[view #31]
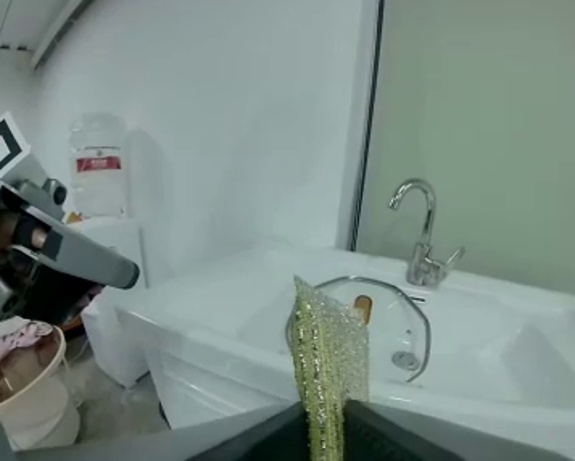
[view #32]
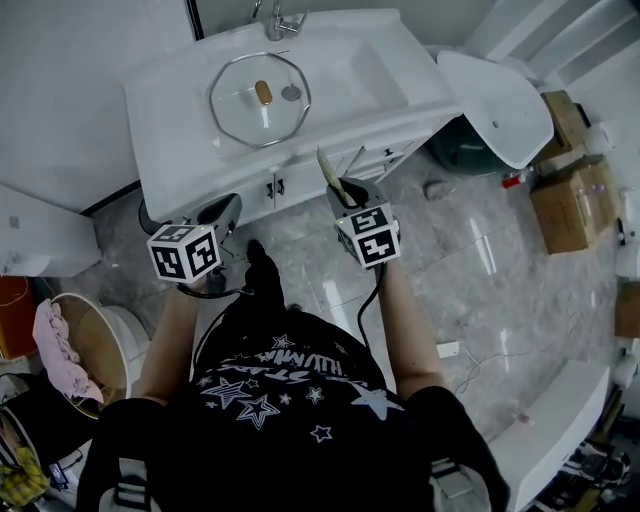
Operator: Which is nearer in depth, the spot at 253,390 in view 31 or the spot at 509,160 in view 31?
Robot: the spot at 253,390 in view 31
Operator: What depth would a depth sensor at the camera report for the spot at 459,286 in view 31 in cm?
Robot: approx. 55.1 cm
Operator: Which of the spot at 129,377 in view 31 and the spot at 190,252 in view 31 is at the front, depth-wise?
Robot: the spot at 190,252 in view 31
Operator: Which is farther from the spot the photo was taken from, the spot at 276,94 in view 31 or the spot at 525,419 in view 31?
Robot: the spot at 276,94 in view 31
